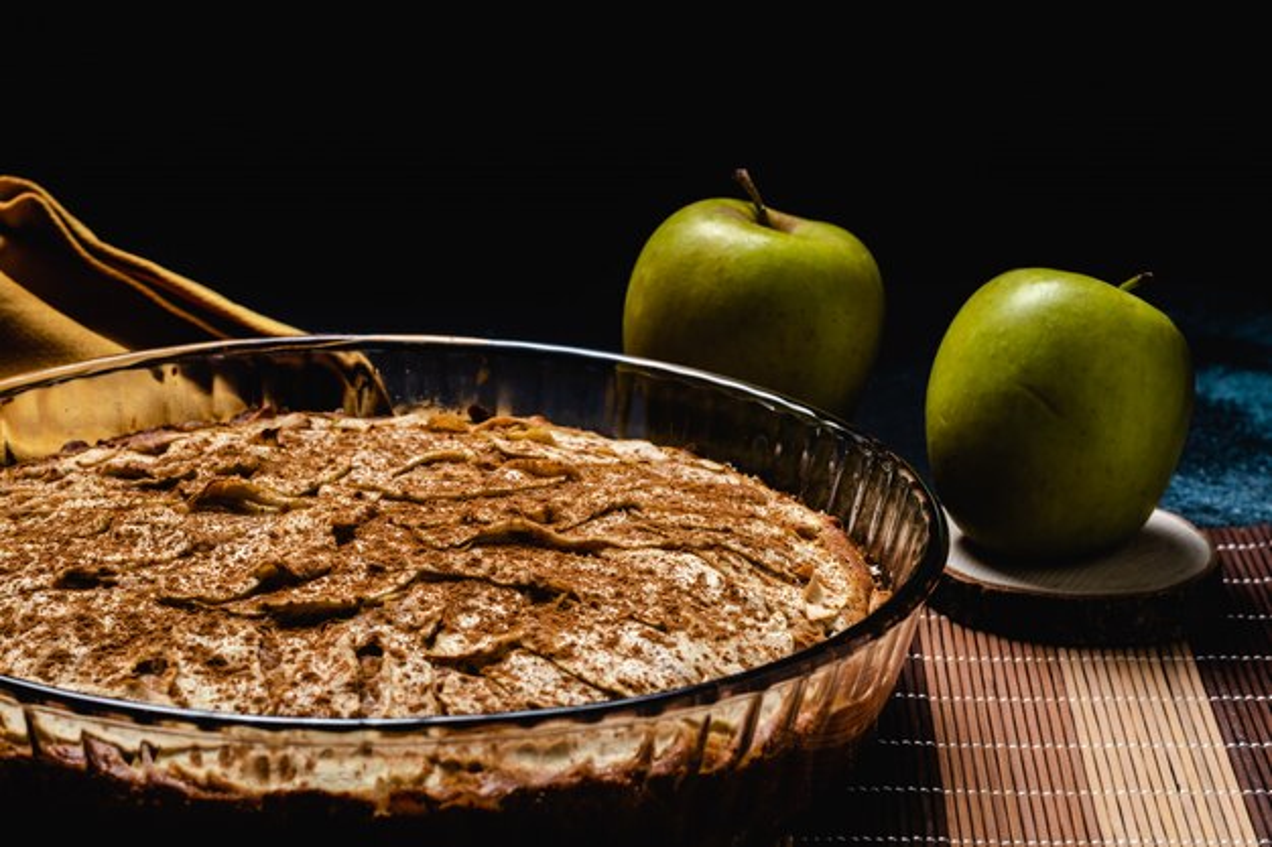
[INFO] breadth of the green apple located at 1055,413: 8 centimetres
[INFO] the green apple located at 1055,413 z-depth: 71 centimetres
